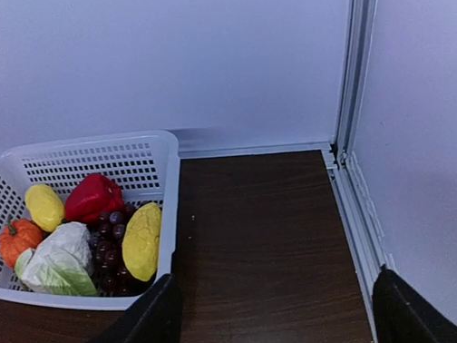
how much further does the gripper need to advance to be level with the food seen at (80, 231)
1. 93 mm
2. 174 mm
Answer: 2. 174 mm
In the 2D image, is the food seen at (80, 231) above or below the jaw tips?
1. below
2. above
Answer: 2. above
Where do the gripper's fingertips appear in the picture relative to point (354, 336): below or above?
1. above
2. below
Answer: 1. above
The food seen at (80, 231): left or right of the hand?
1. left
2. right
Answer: 1. left
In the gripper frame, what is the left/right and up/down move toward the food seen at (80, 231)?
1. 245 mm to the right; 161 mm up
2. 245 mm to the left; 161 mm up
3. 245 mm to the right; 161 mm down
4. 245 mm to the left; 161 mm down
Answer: 4. 245 mm to the left; 161 mm down
